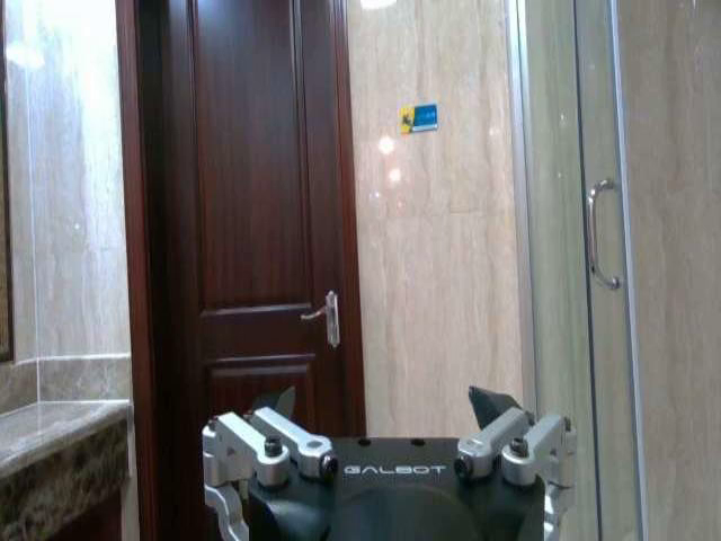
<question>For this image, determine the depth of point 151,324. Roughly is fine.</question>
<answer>Close to 131 centimetres.</answer>
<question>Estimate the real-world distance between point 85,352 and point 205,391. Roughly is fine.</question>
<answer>Roughly 44 centimetres in a straight line.</answer>
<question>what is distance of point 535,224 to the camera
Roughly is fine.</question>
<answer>The depth is 110 centimetres.</answer>
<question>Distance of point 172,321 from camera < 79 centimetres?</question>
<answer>No.</answer>
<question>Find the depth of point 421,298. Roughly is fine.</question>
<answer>Close to 119 centimetres.</answer>
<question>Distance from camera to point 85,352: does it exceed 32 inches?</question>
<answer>Yes.</answer>
